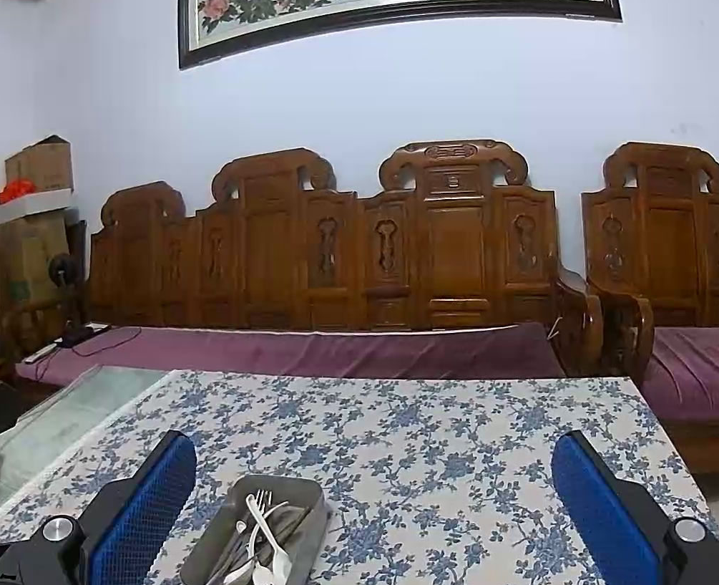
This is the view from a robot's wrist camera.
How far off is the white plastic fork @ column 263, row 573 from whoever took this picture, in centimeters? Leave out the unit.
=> 41
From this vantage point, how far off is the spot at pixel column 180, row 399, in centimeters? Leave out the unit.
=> 90
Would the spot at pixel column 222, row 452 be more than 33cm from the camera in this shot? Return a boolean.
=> True
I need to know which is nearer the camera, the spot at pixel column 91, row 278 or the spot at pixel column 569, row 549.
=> spot at pixel column 569, row 549
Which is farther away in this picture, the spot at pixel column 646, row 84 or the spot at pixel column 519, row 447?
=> spot at pixel column 646, row 84
